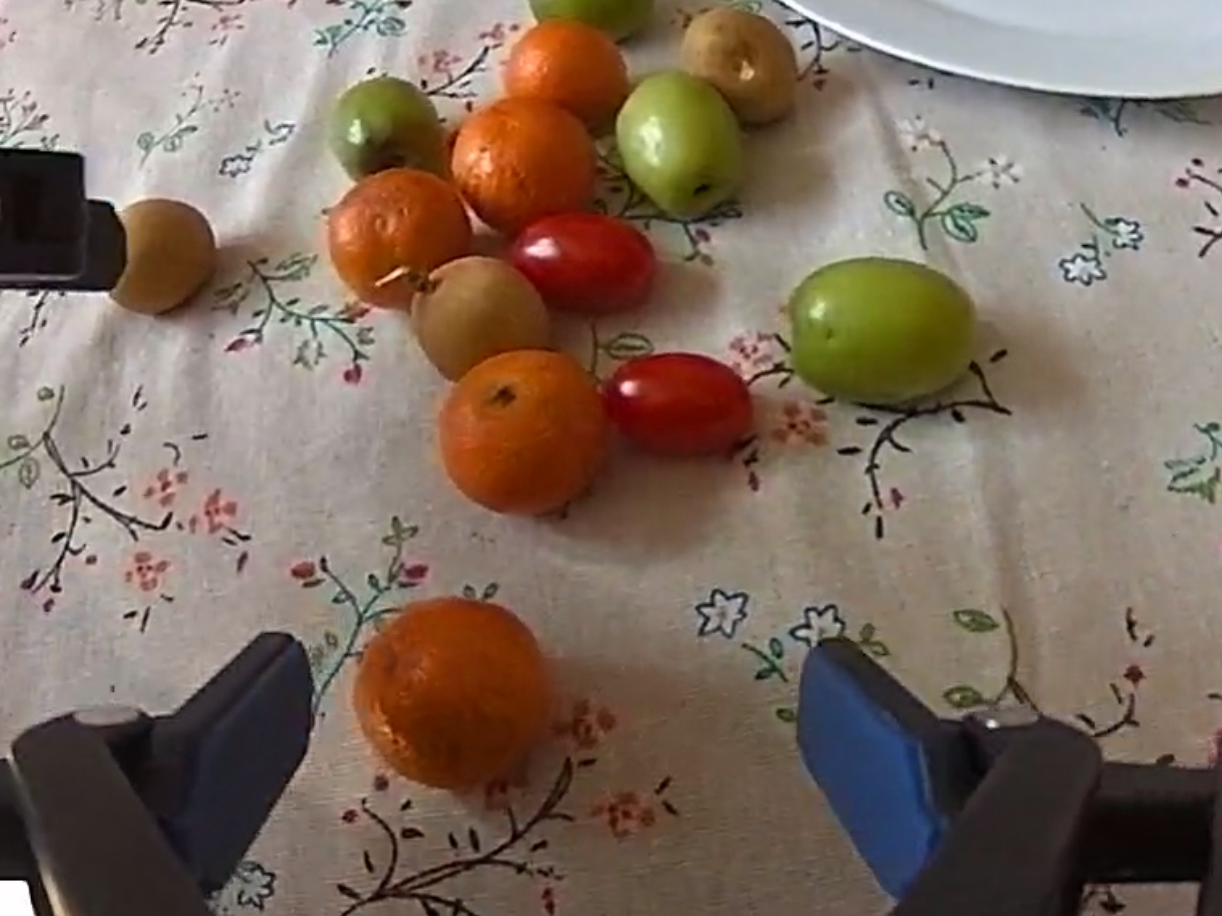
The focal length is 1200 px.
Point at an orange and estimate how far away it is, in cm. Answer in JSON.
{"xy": [454, 686], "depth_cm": 18.6}
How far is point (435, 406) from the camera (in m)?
0.251
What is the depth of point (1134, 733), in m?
0.177
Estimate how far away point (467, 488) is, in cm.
22.1
